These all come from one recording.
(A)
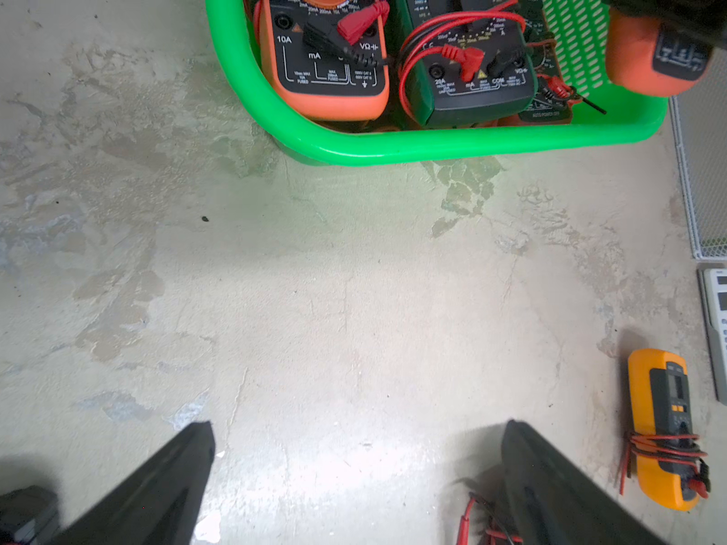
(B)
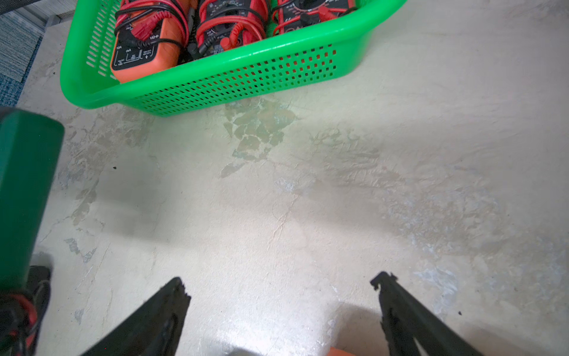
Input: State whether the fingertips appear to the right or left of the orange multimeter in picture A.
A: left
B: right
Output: A: left
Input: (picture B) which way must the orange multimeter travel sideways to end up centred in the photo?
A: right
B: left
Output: A: right
